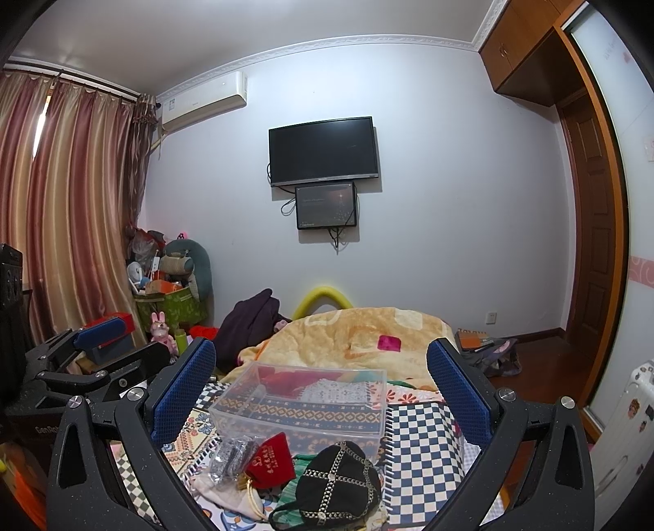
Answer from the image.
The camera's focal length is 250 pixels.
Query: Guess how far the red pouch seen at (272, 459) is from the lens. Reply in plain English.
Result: 0.25 m.
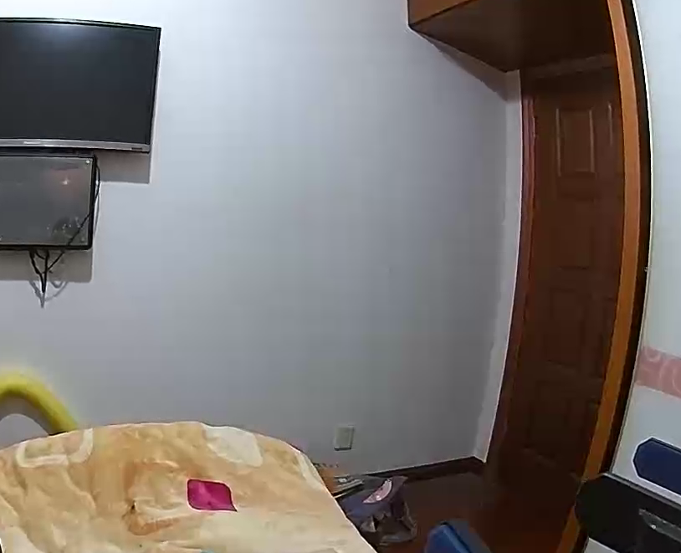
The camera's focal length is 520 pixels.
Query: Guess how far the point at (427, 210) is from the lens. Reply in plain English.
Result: 2.22 m.
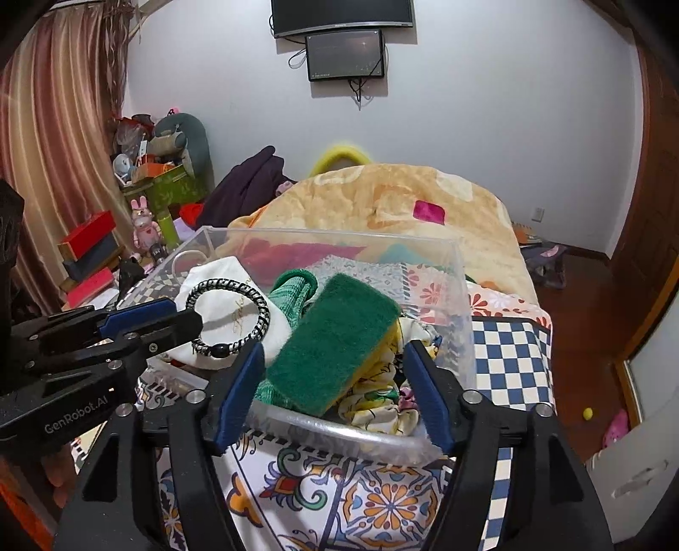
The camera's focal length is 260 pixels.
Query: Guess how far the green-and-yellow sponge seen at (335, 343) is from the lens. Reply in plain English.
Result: 0.11 m.
